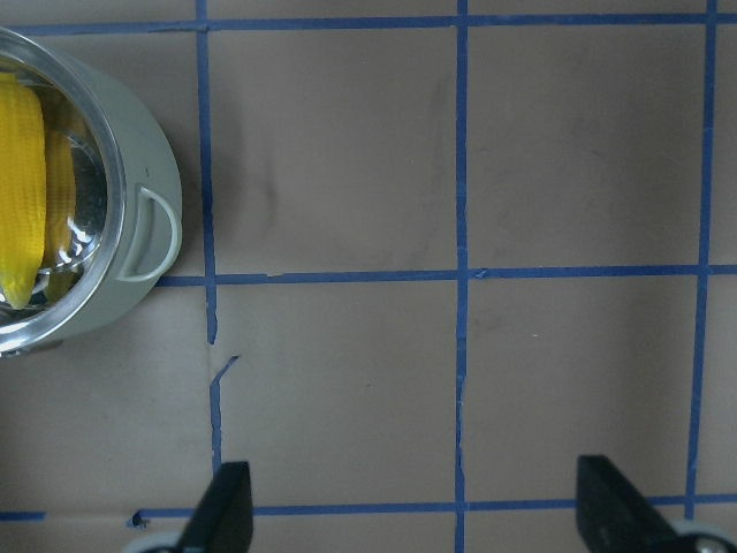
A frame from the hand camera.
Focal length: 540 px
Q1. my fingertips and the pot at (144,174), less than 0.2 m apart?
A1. Nope.

